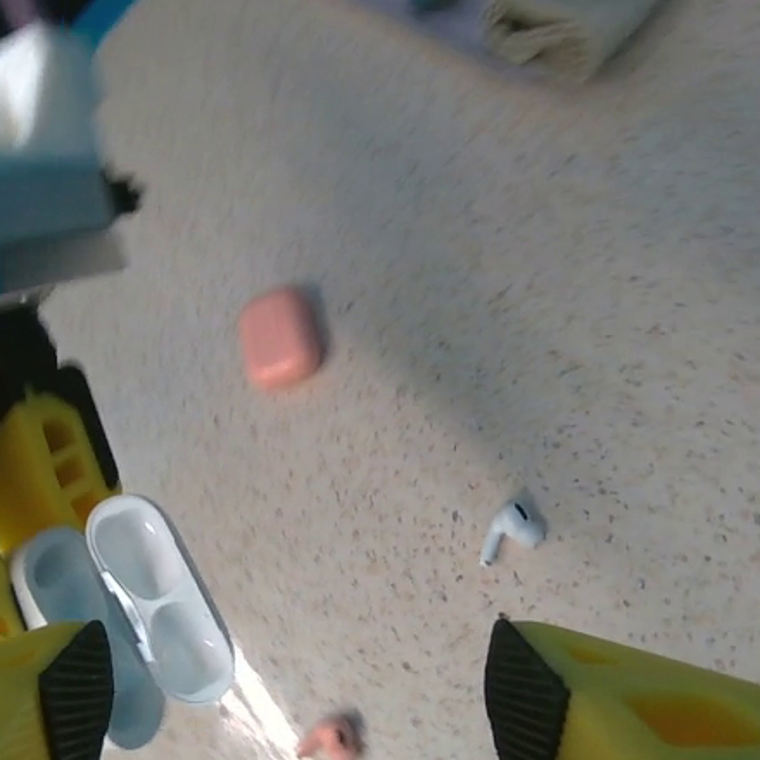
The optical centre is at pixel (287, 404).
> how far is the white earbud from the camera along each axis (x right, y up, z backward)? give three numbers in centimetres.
(10.1, -5.3, -30.2)
